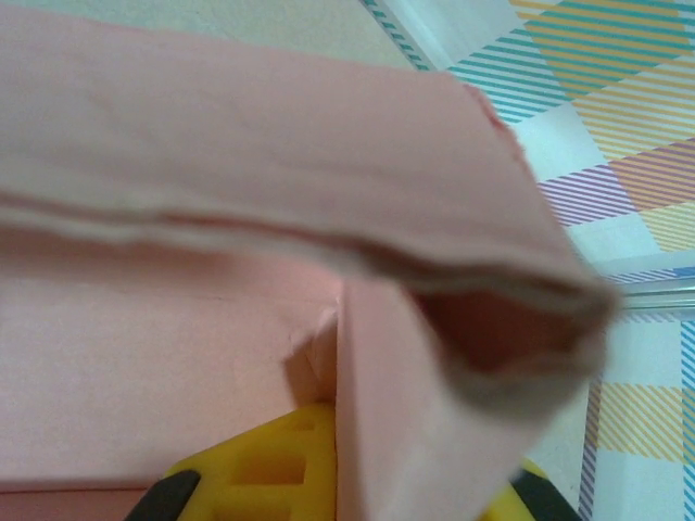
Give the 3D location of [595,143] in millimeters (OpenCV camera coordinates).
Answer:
(245, -114, 410)

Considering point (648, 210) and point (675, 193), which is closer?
point (675, 193)

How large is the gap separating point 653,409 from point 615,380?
0.06 m

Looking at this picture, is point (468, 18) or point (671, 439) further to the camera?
point (671, 439)

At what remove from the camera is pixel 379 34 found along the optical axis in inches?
13.48

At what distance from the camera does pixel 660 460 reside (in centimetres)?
49.2

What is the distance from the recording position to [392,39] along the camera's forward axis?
1.195 ft

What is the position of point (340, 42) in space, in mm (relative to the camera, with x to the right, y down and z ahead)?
(-1, -161, 312)

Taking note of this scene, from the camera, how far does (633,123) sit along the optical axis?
0.38m

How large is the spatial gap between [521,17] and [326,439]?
369mm

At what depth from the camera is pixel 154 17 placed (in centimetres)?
22.4

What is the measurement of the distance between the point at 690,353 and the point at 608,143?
0.31m

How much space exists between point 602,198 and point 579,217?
4.1 centimetres

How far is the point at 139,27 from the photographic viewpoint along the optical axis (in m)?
0.22

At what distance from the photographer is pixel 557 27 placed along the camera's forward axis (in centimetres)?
33.0

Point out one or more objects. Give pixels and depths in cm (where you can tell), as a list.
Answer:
- plaid wall (641, 141): 39.3 cm
- paper box (217, 163)

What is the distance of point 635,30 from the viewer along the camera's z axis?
31.6 cm

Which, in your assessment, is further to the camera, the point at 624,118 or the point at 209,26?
the point at 624,118
